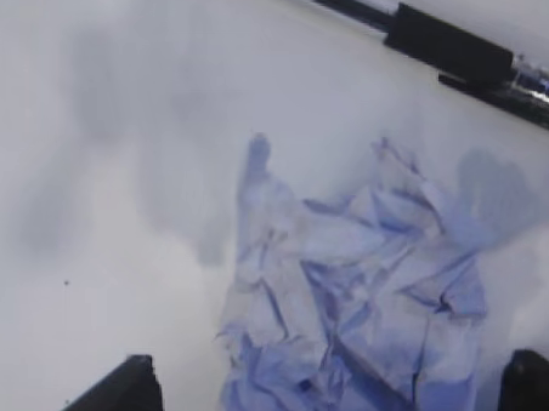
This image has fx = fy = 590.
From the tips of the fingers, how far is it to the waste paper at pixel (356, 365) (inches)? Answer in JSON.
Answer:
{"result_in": 0.4}
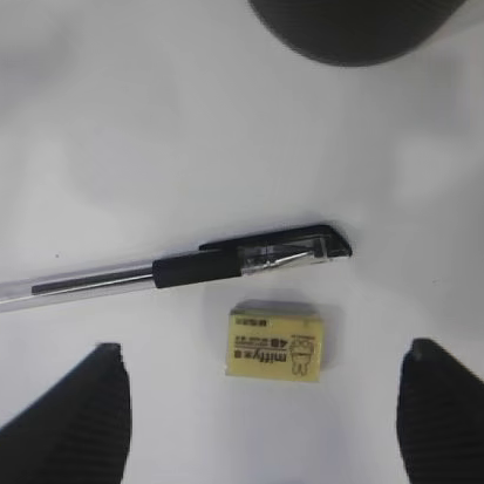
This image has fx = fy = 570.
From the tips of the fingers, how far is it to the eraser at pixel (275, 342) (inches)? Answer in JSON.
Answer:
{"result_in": 2.9}
